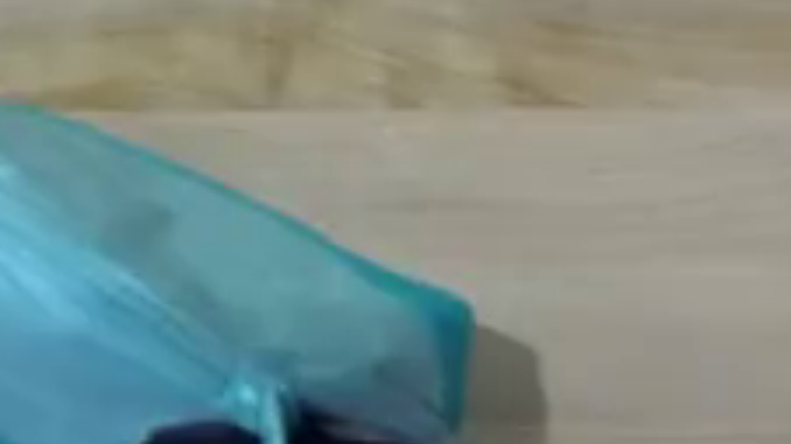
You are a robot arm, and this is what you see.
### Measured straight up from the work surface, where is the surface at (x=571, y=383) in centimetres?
0.0cm

